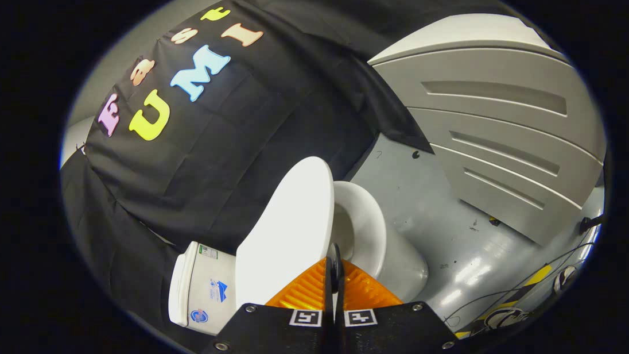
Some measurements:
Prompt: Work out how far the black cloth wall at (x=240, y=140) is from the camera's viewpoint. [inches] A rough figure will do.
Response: around 40 in

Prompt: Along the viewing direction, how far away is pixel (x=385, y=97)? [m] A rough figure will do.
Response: around 0.90 m

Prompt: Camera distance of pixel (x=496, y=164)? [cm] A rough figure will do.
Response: around 21 cm

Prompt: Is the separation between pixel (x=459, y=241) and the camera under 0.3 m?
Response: no

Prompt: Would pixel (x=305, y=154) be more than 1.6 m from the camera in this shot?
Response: no

